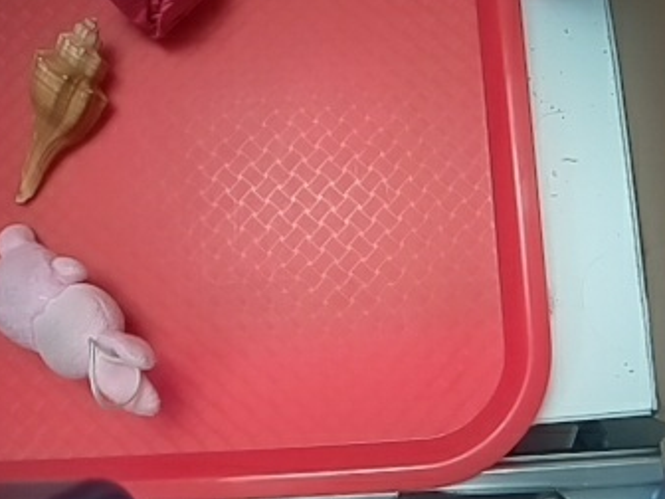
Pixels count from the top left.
Is distance camera to the point at <549, 456> smaller than 27 in? True or false?
true
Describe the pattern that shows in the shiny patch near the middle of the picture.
A woven, basket-like crosshatch
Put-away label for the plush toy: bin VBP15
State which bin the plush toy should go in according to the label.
The plush toy should go in bin VBP15.
Depth of the point at <483, 355> from the viewer (inches)?
roughly 12.0 in
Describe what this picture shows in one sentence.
A red tray with a textured surface holds a tan spiral seashell, a small pink plush toy and part of a dark pink item at the top edge.
Compute the norm of the vector from the point at <658, 157> to the tray at <521, 199>. Use inches.
roughly 2.5 in
What's the camera's distance to the tray at <521, 199> (inches)?
roughly 11.9 in
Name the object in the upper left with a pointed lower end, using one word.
Shell
